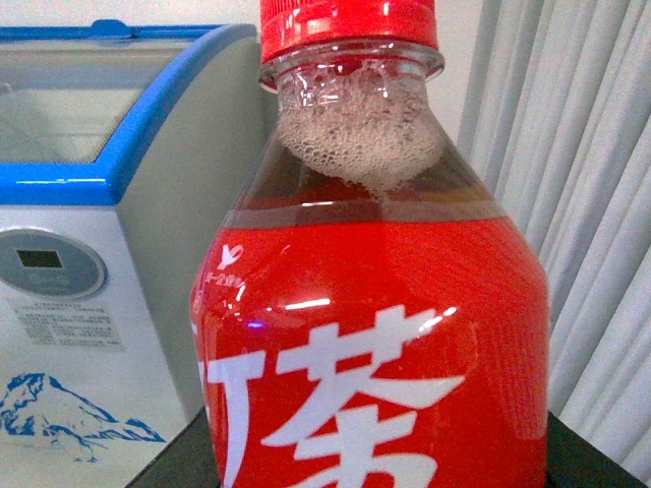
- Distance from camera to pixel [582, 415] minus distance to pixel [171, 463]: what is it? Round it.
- 13 in
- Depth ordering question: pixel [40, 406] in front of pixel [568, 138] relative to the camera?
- no
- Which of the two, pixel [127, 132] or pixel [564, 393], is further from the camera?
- pixel [564, 393]
